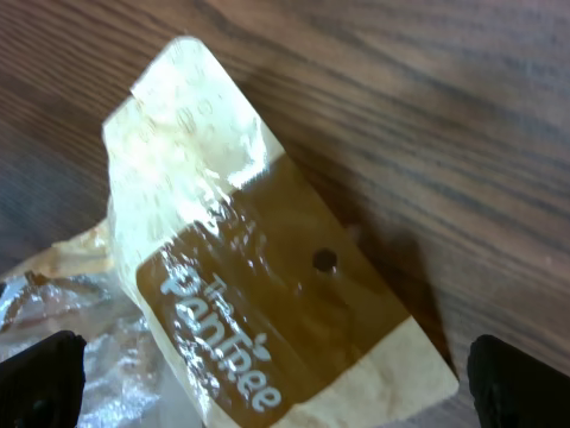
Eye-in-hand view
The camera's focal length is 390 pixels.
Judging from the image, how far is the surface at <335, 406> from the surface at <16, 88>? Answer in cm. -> About 23.1 centimeters.
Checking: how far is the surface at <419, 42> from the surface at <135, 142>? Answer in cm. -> About 9.9 centimeters.
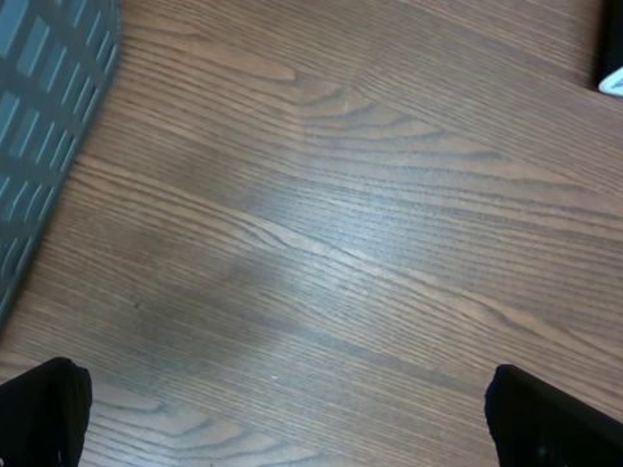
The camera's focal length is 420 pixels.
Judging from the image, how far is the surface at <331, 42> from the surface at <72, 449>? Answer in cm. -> About 33.8 centimeters.
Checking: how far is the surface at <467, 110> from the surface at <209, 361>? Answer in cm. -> About 29.8 centimeters.
